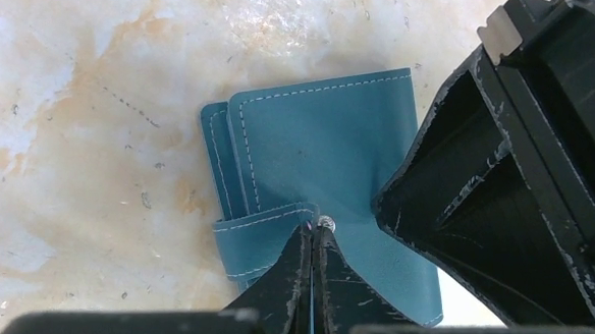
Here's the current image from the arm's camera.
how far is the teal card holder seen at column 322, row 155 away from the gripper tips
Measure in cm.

Roughly 3.0cm

